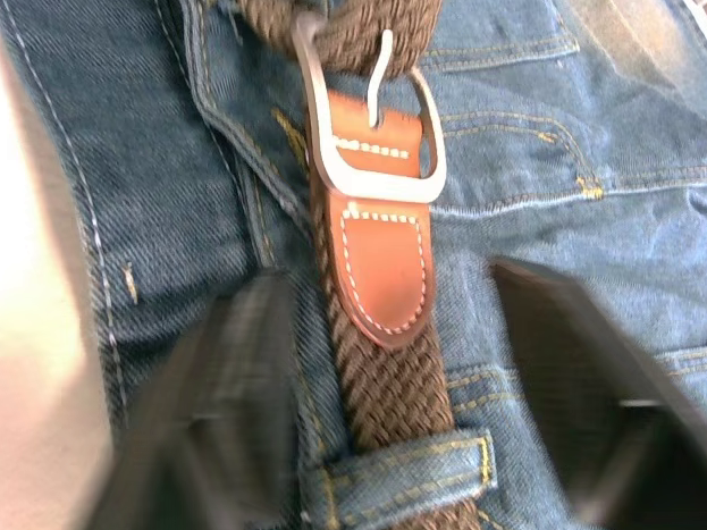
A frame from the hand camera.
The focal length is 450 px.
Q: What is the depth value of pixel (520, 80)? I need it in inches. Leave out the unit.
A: 8.8
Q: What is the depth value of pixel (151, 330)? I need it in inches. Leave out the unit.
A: 4.0
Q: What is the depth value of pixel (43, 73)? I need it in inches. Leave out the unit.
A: 4.3
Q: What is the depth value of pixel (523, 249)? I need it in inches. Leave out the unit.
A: 6.8
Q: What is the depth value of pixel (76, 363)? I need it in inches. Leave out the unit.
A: 3.8
